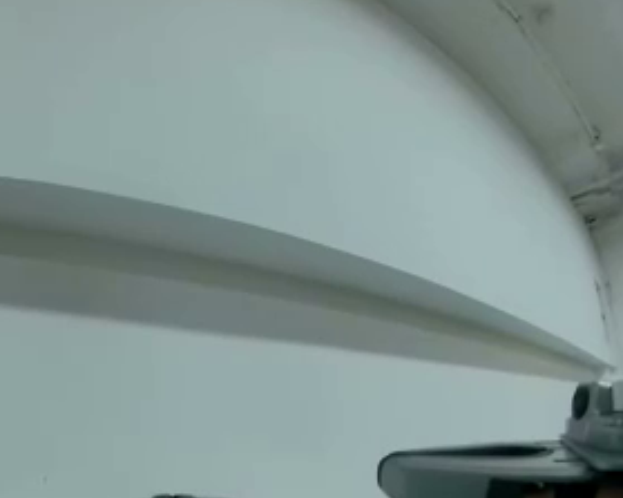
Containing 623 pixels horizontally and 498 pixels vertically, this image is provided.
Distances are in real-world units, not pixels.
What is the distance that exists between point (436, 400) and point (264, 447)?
58.4 centimetres

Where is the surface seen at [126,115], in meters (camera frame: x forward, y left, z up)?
(0.467, 0.264, 0.222)

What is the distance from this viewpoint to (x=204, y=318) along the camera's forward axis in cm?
58.8

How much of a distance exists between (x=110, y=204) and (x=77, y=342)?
233 millimetres

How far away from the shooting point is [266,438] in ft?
1.91

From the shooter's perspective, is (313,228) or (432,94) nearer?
(313,228)

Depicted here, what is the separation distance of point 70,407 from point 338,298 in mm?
619

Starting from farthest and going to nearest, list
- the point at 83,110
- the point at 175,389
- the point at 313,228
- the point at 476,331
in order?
the point at 476,331 > the point at 313,228 > the point at 175,389 > the point at 83,110

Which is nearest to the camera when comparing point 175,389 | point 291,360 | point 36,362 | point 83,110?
point 36,362

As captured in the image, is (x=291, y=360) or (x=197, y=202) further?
(x=291, y=360)

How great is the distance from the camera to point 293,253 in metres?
0.64

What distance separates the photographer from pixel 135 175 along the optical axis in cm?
43.5

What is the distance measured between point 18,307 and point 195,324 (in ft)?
1.03

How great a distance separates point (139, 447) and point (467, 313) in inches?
38.34

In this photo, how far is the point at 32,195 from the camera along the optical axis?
1.200 feet

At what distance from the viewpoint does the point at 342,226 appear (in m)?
0.65

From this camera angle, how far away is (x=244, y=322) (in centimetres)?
63.8

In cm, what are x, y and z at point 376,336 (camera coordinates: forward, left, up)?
(86.1, -16.6, -20.8)

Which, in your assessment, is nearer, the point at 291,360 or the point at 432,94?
the point at 291,360

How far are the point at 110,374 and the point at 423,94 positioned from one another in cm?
125.0

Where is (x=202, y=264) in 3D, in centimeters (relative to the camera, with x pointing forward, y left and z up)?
(62.4, 20.3, -2.6)

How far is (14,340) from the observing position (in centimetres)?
36.2

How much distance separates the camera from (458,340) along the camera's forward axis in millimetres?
1114
